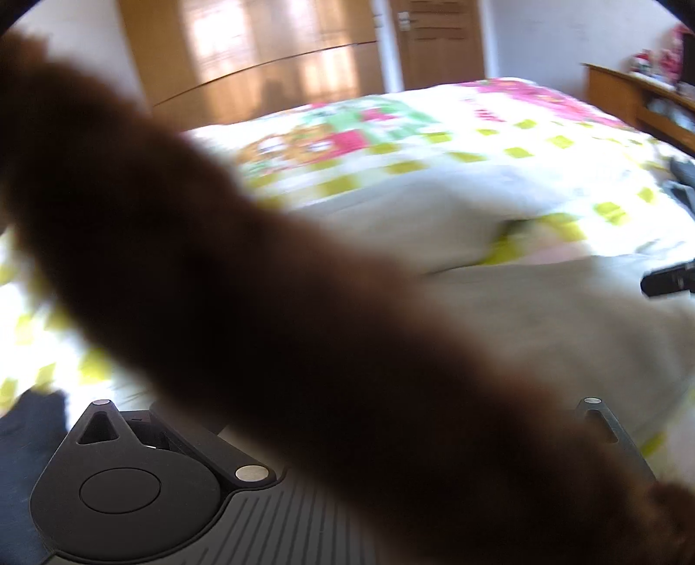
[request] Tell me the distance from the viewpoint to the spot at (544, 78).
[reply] It's roughly 180.7 centimeters from the lens.
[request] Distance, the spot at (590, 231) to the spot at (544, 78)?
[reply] Looks like 260.3 centimeters.
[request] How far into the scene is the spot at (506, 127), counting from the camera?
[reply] The depth is 57.2 centimeters.
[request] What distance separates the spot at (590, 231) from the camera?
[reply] It's about 30.5 centimeters away.
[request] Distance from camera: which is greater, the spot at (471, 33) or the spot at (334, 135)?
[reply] The spot at (471, 33), I'd say.
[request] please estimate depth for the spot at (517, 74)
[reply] About 211.0 centimeters from the camera.
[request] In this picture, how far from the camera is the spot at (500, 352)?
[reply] 21.4 centimeters, roughly.
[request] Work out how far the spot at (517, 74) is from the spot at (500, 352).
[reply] Around 313.1 centimeters, point to point.
